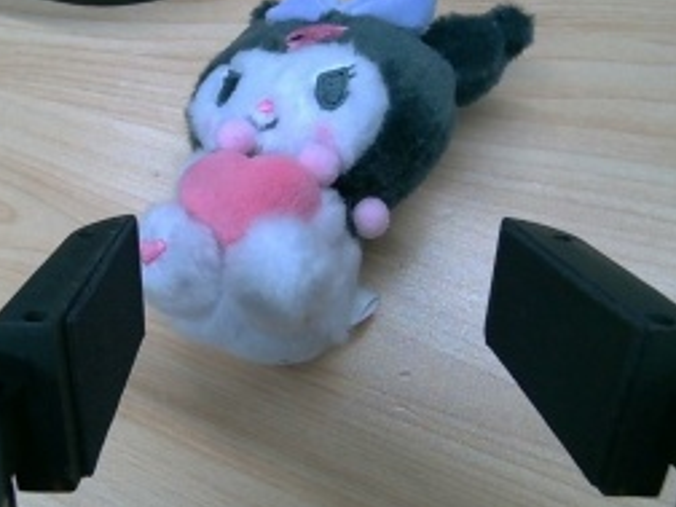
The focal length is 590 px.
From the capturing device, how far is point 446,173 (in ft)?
0.614

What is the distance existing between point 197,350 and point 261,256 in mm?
56

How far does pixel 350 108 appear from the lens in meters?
0.139

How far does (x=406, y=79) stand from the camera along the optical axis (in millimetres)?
142

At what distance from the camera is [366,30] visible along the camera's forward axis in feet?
0.485

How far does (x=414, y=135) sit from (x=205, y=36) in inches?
4.46

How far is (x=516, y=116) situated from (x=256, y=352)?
118 mm

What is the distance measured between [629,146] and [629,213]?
0.96 inches

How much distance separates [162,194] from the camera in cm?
18.5

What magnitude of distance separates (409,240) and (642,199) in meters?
0.069

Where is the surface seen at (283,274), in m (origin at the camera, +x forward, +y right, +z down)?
(0.117, -0.011, 0.004)

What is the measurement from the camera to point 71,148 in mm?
194

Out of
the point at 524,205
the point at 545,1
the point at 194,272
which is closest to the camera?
the point at 194,272

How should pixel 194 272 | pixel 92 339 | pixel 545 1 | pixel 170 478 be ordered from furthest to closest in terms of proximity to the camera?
pixel 545 1
pixel 170 478
pixel 194 272
pixel 92 339

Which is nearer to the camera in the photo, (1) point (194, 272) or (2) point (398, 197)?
(1) point (194, 272)

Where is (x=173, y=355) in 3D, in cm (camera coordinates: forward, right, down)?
(16.2, -4.7, 2.9)

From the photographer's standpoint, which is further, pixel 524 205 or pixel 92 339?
pixel 524 205

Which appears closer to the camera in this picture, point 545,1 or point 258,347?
point 258,347

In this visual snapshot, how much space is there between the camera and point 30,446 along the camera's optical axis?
2.68 inches

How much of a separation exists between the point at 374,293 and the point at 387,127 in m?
0.046

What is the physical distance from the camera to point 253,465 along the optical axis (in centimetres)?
14.9

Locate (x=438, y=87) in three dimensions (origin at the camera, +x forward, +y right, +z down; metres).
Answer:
(0.148, 0.025, -0.041)

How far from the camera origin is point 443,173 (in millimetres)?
187
